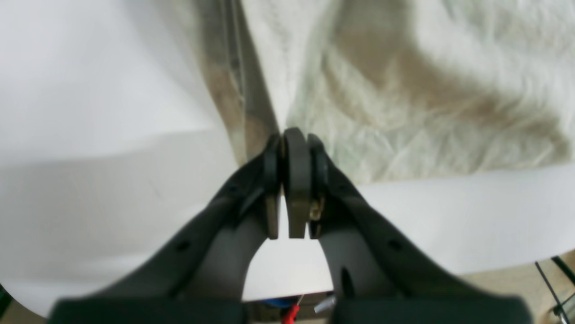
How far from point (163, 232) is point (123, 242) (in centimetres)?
3.1

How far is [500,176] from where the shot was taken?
0.130 meters

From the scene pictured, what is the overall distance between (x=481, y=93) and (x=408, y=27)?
4.7cm

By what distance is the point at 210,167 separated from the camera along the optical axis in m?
0.134

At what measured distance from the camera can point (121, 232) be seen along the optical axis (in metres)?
0.158

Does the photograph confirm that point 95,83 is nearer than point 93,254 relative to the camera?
Yes

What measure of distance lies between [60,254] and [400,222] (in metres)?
0.229

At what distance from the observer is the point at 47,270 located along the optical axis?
17.3 cm

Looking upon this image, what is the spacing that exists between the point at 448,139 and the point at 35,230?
25.9 centimetres

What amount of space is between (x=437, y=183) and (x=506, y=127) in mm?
42

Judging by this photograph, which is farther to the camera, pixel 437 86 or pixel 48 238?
pixel 48 238

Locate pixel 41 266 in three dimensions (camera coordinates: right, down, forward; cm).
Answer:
(-18.0, 7.3, 17.1)

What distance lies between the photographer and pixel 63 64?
115mm

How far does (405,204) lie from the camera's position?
0.141 meters

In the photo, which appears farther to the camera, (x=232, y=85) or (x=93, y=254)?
(x=93, y=254)

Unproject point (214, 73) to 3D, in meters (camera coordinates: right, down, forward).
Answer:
(-0.036, -0.042, 0.112)

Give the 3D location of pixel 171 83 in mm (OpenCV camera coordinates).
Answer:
(-58, -39, 116)

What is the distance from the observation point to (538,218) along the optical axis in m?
0.140

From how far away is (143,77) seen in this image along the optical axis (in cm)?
11.6

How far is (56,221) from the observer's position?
0.155 meters
